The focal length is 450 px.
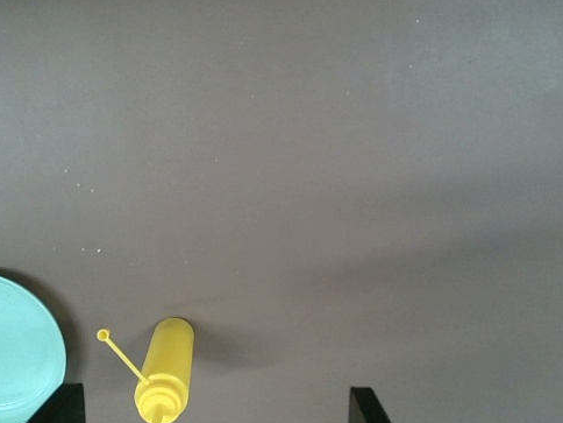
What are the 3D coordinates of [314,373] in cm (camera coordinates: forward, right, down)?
(54.6, 4.0, 19.8)

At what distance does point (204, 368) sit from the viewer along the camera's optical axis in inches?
20.99

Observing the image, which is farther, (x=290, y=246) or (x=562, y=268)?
(x=562, y=268)

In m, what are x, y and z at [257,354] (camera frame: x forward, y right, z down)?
(0.536, -0.029, 0.173)

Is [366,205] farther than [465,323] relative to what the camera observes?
No

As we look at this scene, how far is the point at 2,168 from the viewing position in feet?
1.560

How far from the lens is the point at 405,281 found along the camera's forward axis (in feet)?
1.764

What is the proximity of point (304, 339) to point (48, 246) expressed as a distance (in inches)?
12.49

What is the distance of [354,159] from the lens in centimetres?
51.0

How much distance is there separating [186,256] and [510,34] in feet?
1.404

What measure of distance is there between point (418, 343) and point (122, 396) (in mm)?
367

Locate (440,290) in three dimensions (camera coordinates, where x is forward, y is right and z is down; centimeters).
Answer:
(54.4, 18.8, 9.4)

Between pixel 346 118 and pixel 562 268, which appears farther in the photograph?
pixel 562 268

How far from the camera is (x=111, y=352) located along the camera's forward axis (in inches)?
20.46

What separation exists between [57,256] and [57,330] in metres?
0.084

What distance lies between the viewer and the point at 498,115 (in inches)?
20.39

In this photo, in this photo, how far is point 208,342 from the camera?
52.8 cm

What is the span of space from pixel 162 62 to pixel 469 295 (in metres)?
0.441

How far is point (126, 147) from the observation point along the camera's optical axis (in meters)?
0.485

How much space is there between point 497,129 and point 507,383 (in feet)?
1.030

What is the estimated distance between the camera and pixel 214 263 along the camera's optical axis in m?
0.514
